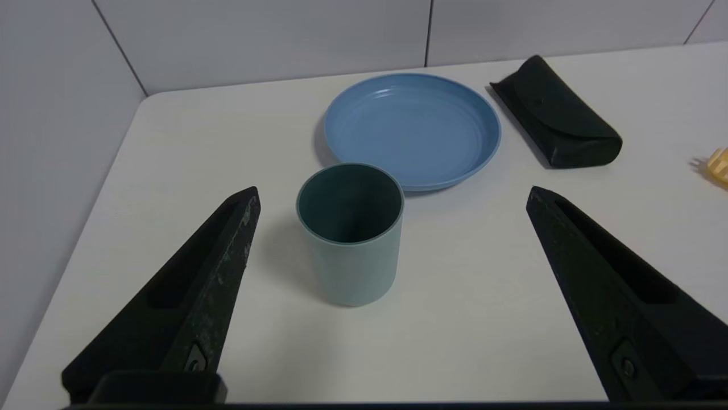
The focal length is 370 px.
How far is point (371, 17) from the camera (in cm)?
47.6
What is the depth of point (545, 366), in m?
0.270
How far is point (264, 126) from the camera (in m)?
0.466
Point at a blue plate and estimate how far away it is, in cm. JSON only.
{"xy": [413, 127], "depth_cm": 44.3}
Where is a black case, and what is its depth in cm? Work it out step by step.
Pixel: (554, 127)
Edge pixels: (531, 137), (582, 99)
Apparent size = sqrt((582 - 531)**2 + (137 - 99)**2) = 64 px
Physical size ~ 7.0 cm
Distance = focal length * physical size / apparent size = 370 * 7.0 / 64 = 40.5 cm
